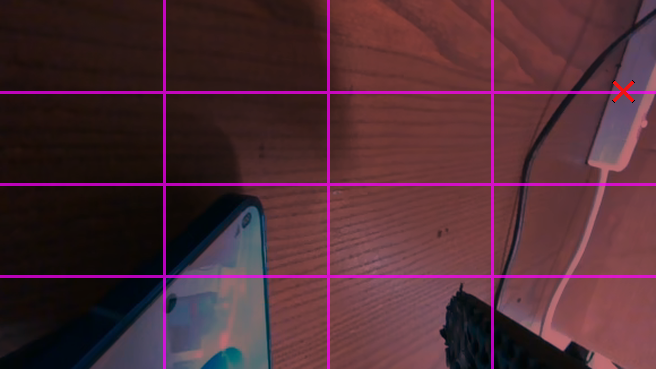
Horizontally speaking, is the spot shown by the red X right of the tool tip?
Yes.
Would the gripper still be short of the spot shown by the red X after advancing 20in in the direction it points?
No.
